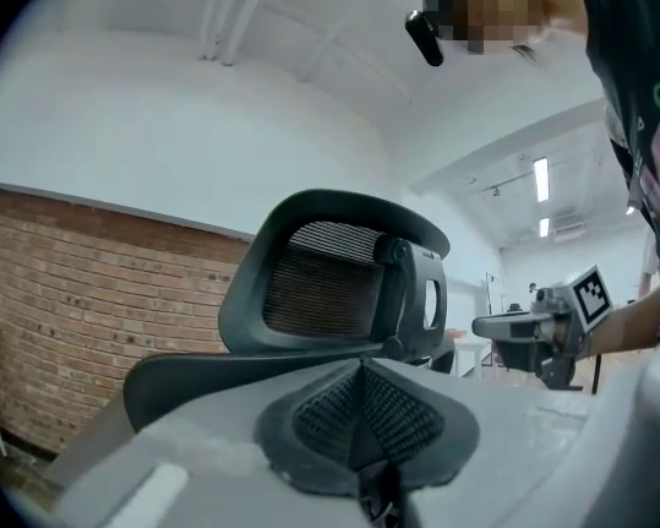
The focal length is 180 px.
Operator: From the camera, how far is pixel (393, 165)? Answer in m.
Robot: 1.601 meters from the camera.
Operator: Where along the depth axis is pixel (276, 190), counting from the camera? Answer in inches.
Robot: Approximately 40.7 inches.
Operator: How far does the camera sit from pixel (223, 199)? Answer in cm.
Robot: Estimated at 87.4 centimeters.
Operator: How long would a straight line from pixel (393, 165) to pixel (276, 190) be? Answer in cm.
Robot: About 121.0 centimeters, straight-line.
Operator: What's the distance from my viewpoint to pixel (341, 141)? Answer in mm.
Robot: It's roughly 1387 millimeters from the lens.
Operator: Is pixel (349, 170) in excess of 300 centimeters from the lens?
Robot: No.
